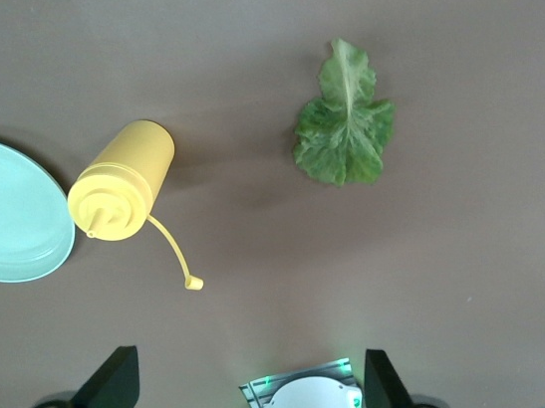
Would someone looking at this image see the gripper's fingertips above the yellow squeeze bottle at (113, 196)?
no
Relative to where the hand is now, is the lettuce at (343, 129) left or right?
right
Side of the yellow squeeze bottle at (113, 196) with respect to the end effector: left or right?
left
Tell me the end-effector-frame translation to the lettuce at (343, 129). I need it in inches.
right by 3.4, then up by 5.1, then forward by 11.7
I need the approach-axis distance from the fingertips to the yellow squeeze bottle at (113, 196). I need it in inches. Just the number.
5.8
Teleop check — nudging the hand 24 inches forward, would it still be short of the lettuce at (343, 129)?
no
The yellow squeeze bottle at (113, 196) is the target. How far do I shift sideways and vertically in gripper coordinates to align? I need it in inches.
left by 4.7, then up by 2.4
